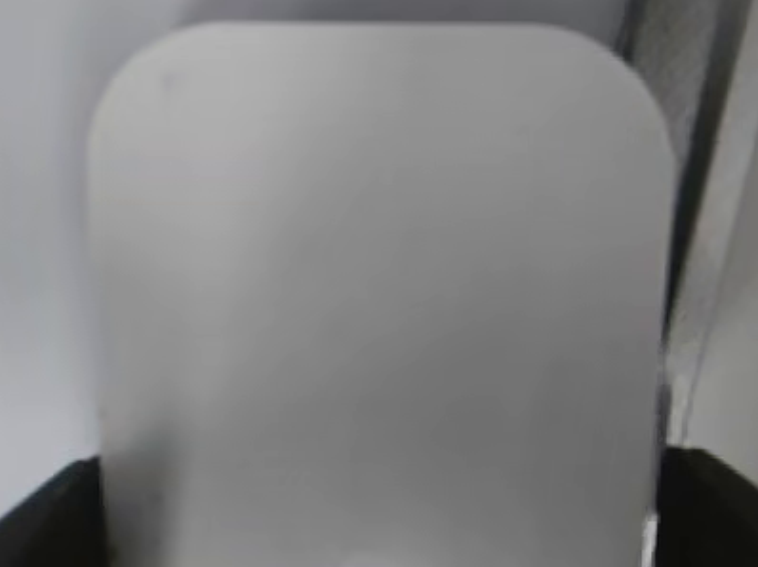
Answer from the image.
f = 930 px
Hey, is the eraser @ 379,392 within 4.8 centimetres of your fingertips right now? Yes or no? Yes.
